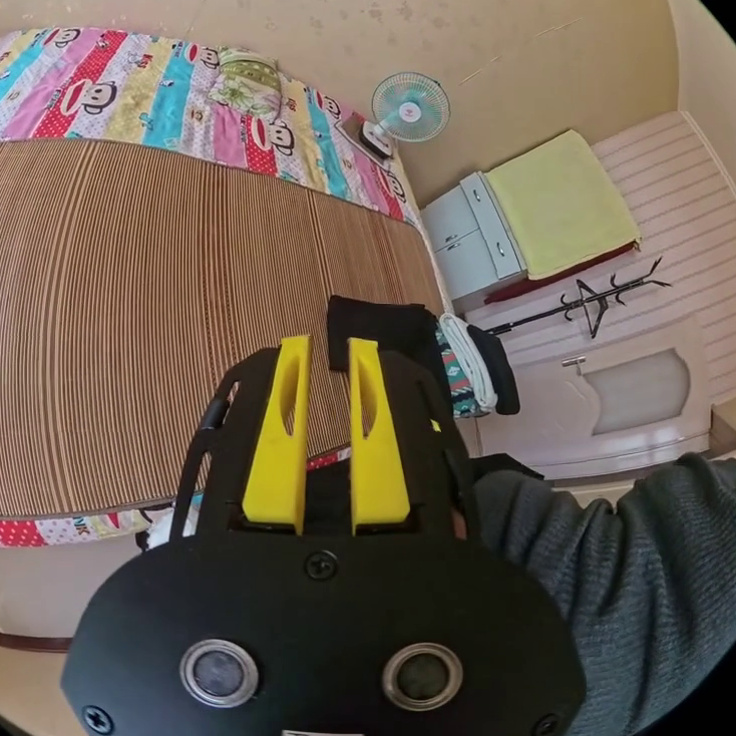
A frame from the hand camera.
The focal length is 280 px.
Which of pixel (107, 315) and pixel (530, 160) is at the greater distance from the camera?
Answer:
pixel (530, 160)
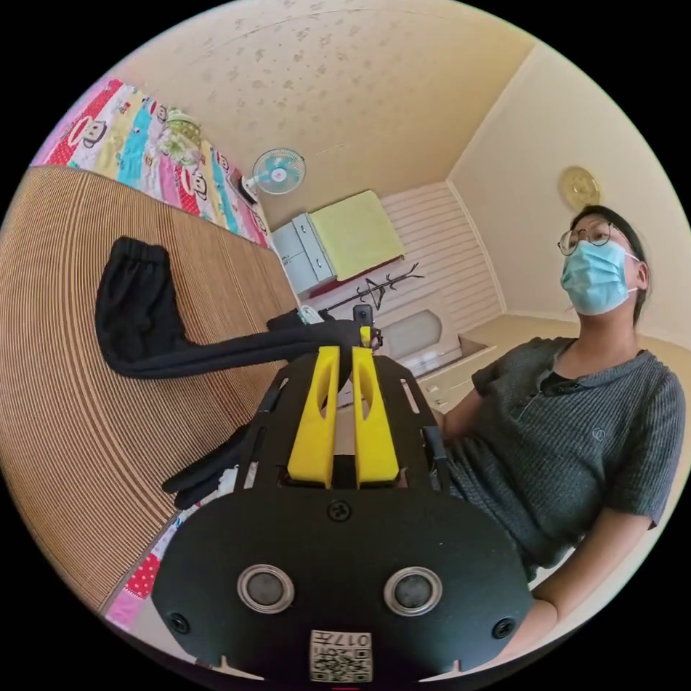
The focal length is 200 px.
Which of pixel (423, 354) and pixel (240, 275) is at the greater distance from the camera?
Answer:
pixel (423, 354)
